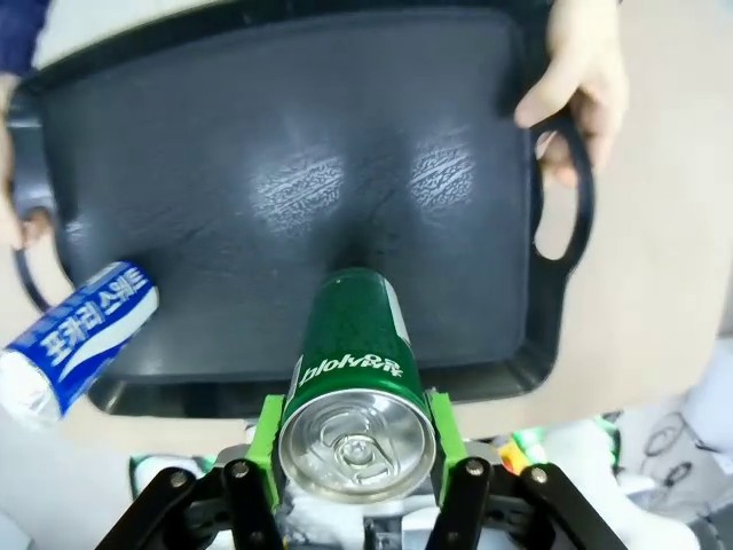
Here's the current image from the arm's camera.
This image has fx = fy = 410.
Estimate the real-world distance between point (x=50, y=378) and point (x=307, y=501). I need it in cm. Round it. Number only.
79
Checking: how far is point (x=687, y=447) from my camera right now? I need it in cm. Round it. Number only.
181
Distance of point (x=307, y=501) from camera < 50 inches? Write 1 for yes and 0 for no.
1
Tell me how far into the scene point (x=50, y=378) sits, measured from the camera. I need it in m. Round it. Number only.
0.18
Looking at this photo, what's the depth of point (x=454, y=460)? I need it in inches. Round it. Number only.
4
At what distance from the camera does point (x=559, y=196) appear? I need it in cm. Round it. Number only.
43
